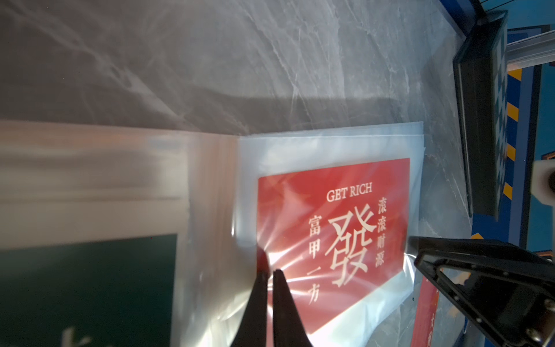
> I want to know how far the surface at <433, 120> is from the camera. A rough figure will do. Answer in a sentence.
The surface at <433, 120> has a depth from the camera of 257 millimetres.
> In terms of distance to the camera, which is greater: the surface at <242, 80> or the surface at <81, 96>? Answer in a sentence.
When the surface at <242, 80> and the surface at <81, 96> are compared by camera distance, the farther is the surface at <242, 80>.
> Estimate the camera's range to the surface at <303, 87>. A rough figure will do. Answer in a sentence.
The surface at <303, 87> lies at roughly 120 millimetres from the camera.
> At what distance from the camera does the surface at <430, 46> appear? A rough figure will do. Answer in a sentence.
From where the picture was taken, the surface at <430, 46> is about 236 millimetres away.
